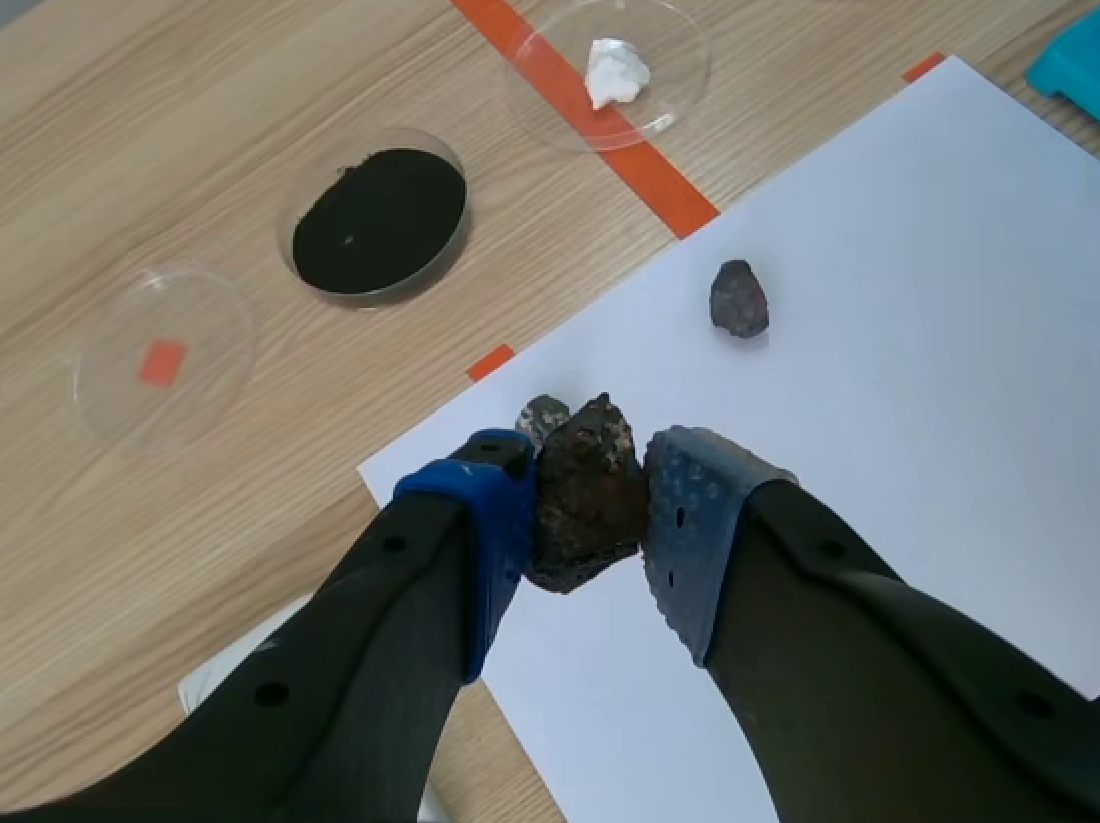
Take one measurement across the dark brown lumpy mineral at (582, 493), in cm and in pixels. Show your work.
Physical span: about 2.0 cm
Edge pixels: (537, 489), (648, 499)
Apparent span = sqrt((648 - 537)^2 + (499 - 489)^2) = 111 px
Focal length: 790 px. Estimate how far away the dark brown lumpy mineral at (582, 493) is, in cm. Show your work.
Depth = focal length * physical span / apparent span = 790 * 2.0 / 111 = 14.2 cm
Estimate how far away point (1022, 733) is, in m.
0.070
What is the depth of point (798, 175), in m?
0.311
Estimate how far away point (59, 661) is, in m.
0.305
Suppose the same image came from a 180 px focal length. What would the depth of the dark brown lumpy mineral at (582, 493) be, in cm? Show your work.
Depth = focal length * physical span / apparent span = 180 * 2.0 / 111 = 3.2 cm
